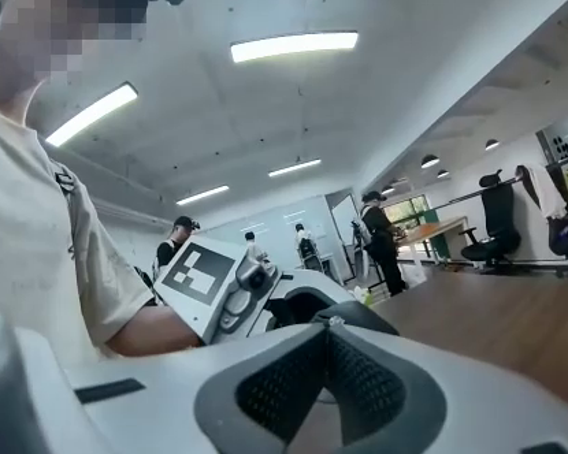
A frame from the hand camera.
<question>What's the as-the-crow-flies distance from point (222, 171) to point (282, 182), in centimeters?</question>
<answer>Estimated: 162.5 cm.</answer>
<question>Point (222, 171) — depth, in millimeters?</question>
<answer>About 5379 mm from the camera.</answer>
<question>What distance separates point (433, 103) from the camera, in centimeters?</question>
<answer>204.9 cm, roughly.</answer>
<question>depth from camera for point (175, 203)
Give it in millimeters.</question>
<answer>Estimated at 5540 mm.</answer>
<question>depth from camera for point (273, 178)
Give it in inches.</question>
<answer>About 223.9 in from the camera.</answer>
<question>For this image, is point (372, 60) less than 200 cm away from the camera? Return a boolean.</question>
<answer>false</answer>
